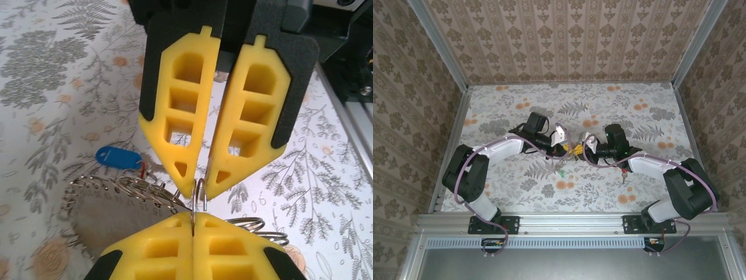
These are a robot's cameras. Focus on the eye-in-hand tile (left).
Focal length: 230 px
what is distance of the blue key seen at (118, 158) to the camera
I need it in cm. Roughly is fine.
23cm
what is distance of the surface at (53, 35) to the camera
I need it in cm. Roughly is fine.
34cm
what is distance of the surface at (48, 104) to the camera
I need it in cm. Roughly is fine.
27cm
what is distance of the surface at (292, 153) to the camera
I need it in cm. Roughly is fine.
26cm
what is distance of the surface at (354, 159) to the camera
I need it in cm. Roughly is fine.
27cm
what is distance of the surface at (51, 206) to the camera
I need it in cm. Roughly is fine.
20cm
